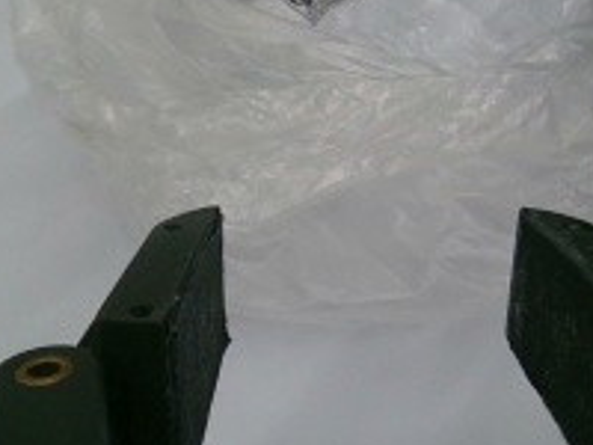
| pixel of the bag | (x=389, y=84) |
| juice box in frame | N |
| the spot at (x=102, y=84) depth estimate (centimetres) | 17.2 |
